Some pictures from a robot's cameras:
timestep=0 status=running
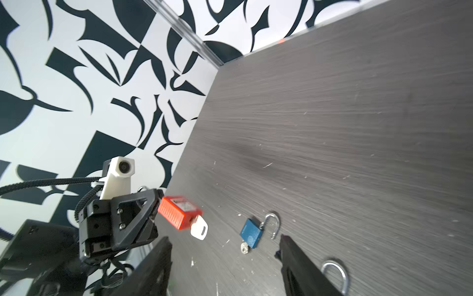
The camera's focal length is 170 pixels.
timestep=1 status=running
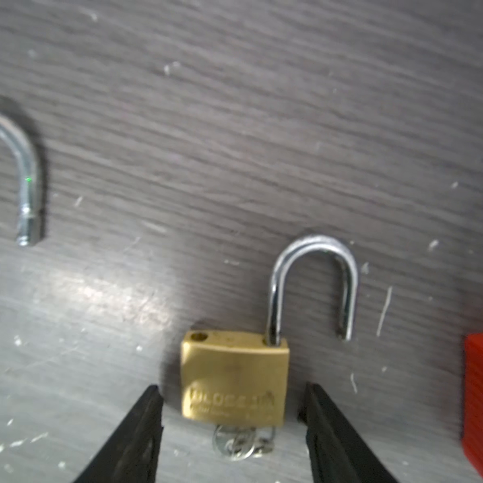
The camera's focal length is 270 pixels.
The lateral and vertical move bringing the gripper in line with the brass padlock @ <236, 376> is 0.2 cm right and 1.4 cm up.
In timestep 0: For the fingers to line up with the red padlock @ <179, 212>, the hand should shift 5.5 cm left.
